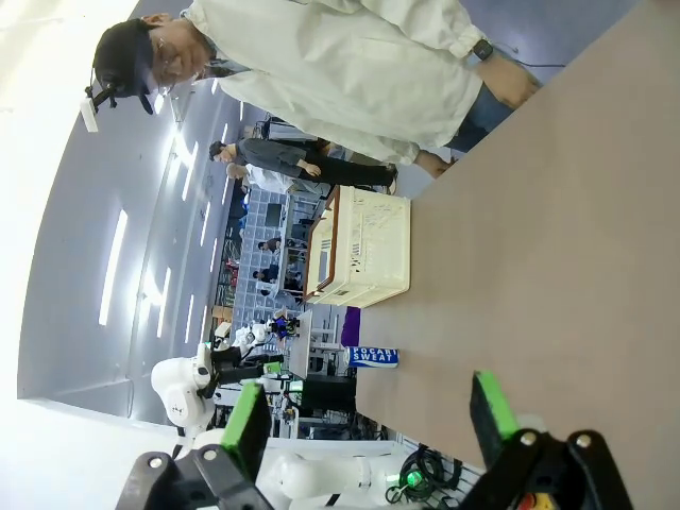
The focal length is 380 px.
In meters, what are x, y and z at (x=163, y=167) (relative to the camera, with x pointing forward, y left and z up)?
(4.016, 2.025, 1.078)

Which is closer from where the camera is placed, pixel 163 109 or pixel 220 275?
pixel 163 109

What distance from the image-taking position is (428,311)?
836mm

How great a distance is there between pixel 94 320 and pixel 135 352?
1294 millimetres

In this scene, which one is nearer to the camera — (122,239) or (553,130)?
(553,130)

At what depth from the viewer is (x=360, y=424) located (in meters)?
3.54

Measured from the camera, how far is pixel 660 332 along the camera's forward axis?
0.30 metres

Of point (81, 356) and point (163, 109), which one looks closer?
point (81, 356)

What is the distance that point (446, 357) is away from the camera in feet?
2.39

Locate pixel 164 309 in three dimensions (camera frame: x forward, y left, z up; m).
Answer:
(4.811, 2.370, -0.656)

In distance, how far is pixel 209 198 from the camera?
5918mm

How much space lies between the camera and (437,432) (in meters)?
0.71

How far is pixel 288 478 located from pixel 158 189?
3.95 metres

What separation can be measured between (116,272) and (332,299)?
2.76 m

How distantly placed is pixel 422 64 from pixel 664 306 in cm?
61.5

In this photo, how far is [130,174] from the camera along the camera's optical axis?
304.7 centimetres

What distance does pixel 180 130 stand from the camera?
4.33 m
